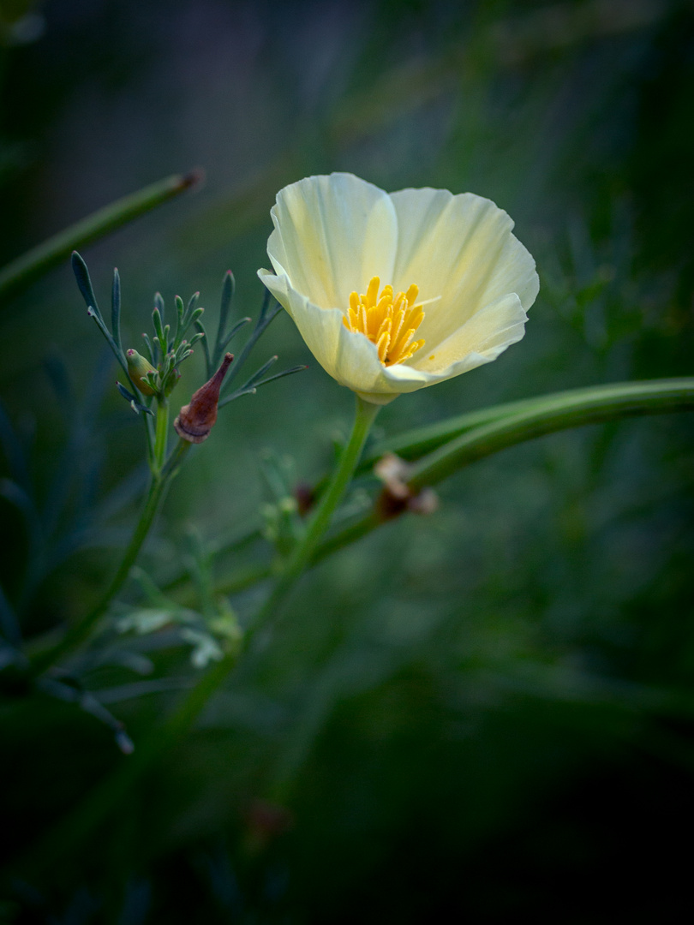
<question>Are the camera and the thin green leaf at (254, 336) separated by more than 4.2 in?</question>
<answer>Yes</answer>
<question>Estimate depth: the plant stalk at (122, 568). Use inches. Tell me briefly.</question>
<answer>Looks like 7 in.</answer>
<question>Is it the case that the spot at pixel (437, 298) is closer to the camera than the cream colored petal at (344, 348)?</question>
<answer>No</answer>
